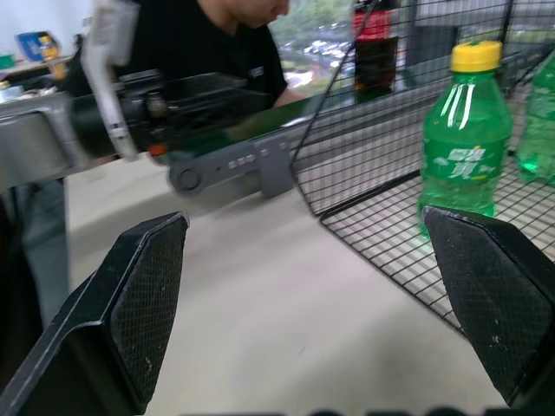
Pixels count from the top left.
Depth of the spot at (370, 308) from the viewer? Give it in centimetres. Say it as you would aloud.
twenty-five centimetres
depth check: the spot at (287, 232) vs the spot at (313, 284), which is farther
the spot at (287, 232)
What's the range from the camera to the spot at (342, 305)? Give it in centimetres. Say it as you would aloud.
twenty-six centimetres
